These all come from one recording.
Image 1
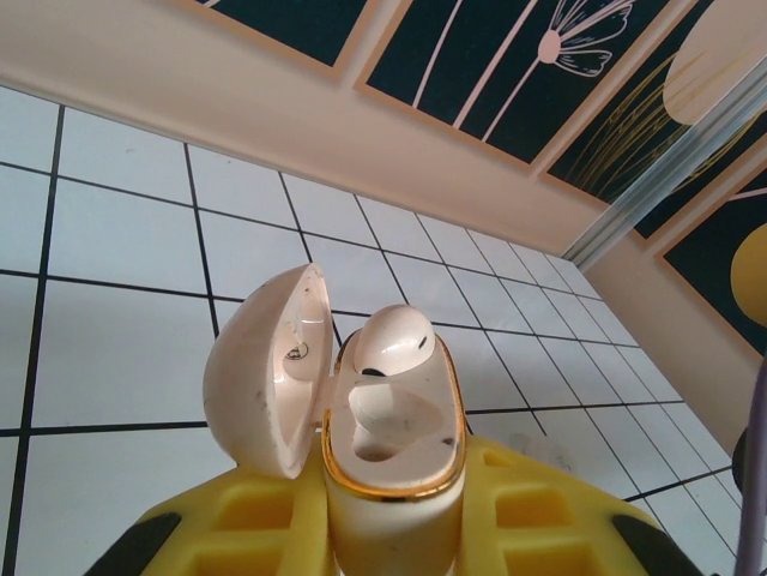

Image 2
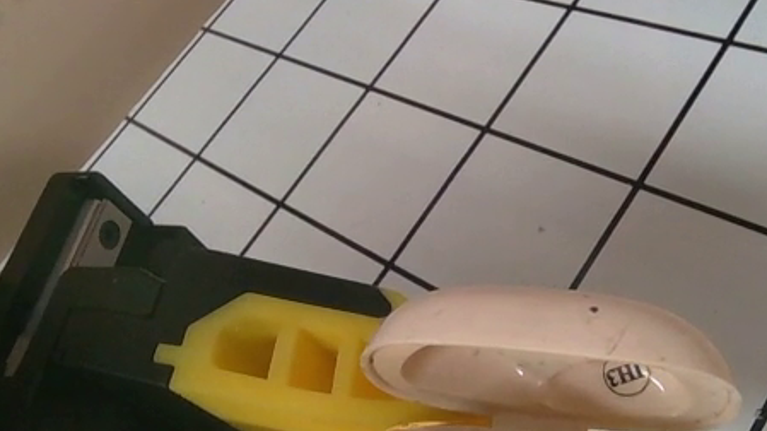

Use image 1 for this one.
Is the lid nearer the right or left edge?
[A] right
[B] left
[B]
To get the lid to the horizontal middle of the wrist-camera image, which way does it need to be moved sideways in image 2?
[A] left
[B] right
[A]
